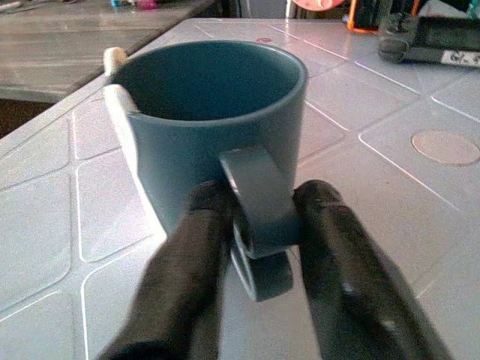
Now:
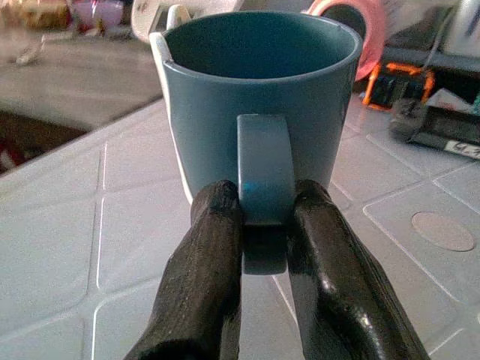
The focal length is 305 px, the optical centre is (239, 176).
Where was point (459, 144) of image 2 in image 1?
[456, 53]
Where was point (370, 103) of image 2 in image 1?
[354, 26]
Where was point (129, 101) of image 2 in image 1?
[93, 63]
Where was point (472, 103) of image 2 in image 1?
[466, 8]
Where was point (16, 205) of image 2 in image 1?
out of view
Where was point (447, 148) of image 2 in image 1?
[443, 60]
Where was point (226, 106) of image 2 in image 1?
moved
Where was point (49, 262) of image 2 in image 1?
[25, 242]
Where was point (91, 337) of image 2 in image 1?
[80, 311]
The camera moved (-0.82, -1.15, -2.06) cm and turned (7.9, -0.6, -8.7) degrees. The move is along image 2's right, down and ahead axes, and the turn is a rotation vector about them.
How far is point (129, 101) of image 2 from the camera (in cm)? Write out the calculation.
Same point in image 1: (93, 63)
Lens distortion: small
Corrected for the turn = (93, 63) rotated by (-7.9, 0.6, 8.7) degrees = (118, 90)
Disparity in x = 118 - 129 = -11 px
Pixels from centre = 118 - 239 = -121 px
Depth = (focal length × move right - pixels from centre × move ahead) / disparity = (305 × (-0.82) - (-121) × (-2.06)) / (-11) = (-250.1 - 249.26) / (-11) = -499.36 / (-11) = 45.4 cm
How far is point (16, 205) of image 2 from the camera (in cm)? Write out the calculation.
Same point in image 1: out of view, so can't triangulate
Depth by eye ≈ 24.4 cm
